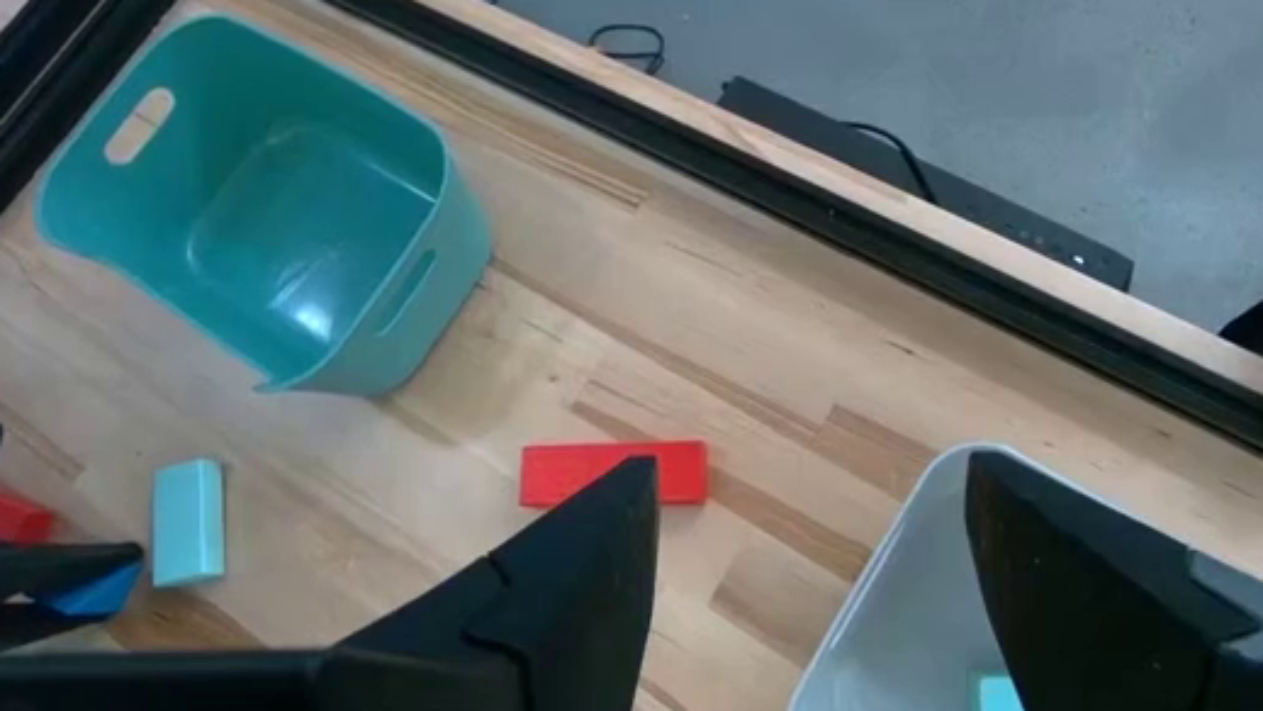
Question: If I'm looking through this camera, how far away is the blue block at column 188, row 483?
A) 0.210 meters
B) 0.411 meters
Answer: B) 0.411 meters

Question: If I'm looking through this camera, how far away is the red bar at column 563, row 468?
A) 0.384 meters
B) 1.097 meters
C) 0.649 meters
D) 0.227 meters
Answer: A) 0.384 meters

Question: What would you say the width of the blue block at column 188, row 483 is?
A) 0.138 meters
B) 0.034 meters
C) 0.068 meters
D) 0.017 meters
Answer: B) 0.034 meters

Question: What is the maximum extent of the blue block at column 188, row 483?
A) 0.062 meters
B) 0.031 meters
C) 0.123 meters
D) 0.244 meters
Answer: A) 0.062 meters

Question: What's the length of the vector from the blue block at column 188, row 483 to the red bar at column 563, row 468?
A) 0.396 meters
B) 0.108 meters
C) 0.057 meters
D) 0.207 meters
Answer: D) 0.207 meters

